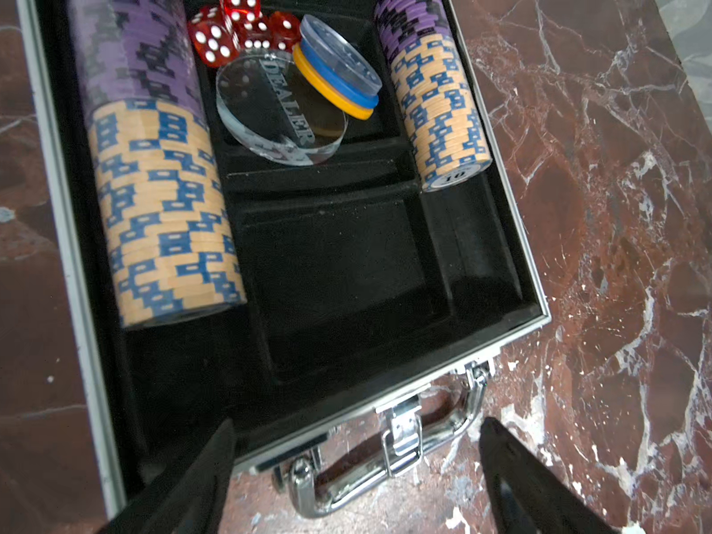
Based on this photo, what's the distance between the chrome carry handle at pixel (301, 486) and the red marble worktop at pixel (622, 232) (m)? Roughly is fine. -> Roughly 0.32 m.
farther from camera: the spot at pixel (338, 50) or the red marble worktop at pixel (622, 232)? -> It would be the red marble worktop at pixel (622, 232).
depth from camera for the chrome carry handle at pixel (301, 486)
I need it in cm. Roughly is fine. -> The chrome carry handle at pixel (301, 486) sits about 12 cm away.
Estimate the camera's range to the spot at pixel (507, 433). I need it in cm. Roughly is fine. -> Close to 8 cm.
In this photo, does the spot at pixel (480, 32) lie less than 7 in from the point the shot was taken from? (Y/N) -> N
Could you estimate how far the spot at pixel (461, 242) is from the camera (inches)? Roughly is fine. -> Approximately 7 in.
